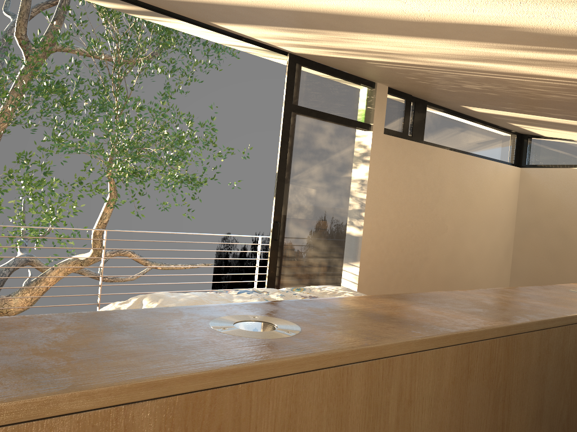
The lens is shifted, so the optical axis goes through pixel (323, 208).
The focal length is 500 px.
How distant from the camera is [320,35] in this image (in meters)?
3.43

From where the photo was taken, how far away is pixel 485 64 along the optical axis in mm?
3284

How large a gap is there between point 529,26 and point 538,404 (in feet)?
6.17

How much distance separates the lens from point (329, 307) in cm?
96

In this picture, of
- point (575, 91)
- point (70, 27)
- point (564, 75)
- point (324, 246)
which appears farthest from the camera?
point (70, 27)

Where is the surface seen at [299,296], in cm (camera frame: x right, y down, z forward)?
(-15, 54, 309)

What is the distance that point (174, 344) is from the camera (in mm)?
633

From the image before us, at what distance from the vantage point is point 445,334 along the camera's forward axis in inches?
32.7

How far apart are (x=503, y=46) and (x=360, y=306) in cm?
228

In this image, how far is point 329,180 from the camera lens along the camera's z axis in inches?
187

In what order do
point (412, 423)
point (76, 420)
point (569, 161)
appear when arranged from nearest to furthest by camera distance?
point (76, 420)
point (412, 423)
point (569, 161)

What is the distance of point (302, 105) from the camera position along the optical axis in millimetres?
4491

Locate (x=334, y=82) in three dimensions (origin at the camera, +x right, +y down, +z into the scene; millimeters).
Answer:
(106, -1196, 4712)

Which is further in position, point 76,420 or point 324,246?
point 324,246

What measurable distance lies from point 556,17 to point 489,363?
1.80 metres

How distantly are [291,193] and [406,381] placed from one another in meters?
3.75

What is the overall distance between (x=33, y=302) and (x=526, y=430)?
11.2 m

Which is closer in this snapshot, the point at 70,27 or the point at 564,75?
the point at 564,75

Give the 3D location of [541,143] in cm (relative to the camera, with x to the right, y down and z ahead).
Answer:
(299, -89, 684)

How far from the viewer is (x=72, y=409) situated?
46 cm

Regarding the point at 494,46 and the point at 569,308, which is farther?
the point at 494,46

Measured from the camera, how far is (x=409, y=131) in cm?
549

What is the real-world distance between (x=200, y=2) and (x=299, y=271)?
2430mm
